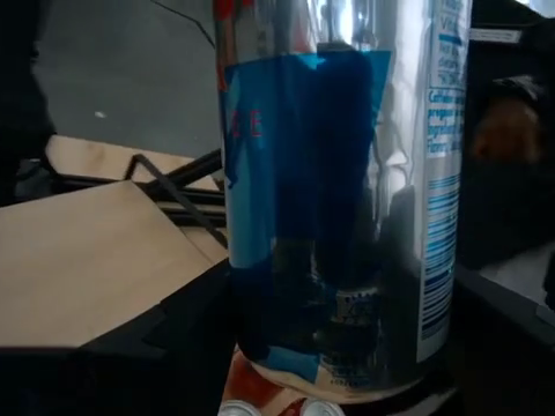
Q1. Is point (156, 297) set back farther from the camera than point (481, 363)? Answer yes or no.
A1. Yes.

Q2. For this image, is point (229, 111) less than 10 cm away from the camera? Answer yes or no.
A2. Yes.

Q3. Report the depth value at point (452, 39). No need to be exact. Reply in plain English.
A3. It's roughly 7 cm from the lens.

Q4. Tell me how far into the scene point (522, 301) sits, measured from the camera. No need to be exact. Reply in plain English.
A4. That's 7 cm.

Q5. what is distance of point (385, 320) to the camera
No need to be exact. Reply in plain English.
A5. 7 cm or so.

